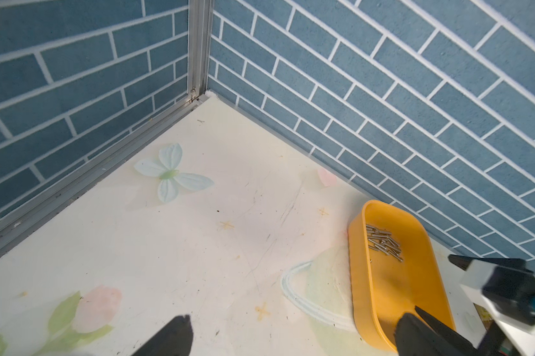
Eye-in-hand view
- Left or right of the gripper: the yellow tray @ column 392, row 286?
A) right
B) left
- A
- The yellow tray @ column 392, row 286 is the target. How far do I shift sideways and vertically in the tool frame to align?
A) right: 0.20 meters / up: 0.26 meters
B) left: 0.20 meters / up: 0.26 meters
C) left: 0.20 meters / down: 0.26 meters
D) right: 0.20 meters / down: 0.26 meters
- D
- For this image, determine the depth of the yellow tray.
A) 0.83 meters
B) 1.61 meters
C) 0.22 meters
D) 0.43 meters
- D
